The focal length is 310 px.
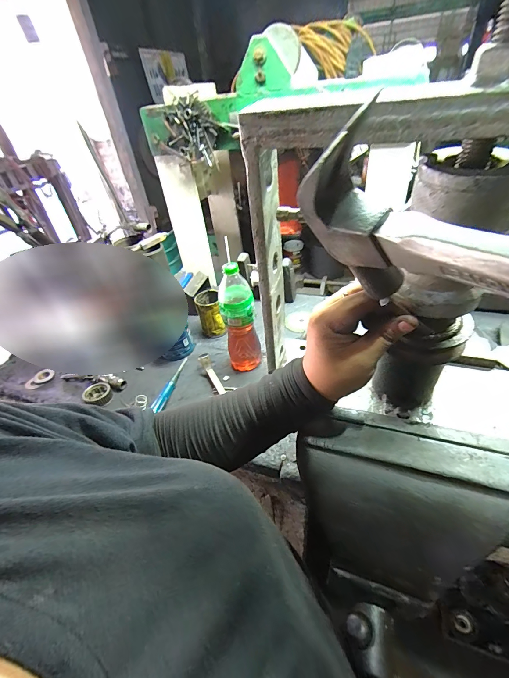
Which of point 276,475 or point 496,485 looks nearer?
point 496,485

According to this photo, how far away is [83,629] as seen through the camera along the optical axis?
13.1 centimetres

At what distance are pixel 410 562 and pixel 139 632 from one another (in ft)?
0.784

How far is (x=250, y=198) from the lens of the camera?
23.6 cm

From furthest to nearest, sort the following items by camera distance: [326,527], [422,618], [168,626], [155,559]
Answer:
[422,618] → [326,527] → [155,559] → [168,626]

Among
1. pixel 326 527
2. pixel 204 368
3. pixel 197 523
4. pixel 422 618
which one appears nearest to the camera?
pixel 197 523

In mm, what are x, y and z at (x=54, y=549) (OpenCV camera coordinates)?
(-95, 100, 147)

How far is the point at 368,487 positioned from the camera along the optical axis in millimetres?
281

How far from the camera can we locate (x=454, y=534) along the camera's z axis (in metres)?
0.256

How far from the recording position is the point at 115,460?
22.0 cm

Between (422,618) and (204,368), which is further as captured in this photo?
(422,618)

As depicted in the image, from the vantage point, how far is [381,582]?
0.967 ft

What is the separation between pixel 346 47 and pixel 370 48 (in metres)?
0.071

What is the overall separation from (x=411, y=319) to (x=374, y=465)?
0.142m

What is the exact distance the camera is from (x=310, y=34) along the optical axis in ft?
2.867

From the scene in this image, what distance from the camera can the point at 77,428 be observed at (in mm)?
251

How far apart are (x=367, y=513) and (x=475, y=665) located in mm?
1051

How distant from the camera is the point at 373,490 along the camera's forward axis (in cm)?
28.0

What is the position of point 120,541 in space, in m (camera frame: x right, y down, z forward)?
(-0.071, 0.108, 0.165)

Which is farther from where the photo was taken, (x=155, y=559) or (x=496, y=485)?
(x=496, y=485)

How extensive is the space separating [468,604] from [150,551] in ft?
3.575

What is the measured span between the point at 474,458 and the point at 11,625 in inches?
12.85

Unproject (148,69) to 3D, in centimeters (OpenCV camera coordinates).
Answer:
(-70.7, -179.9, 207.1)
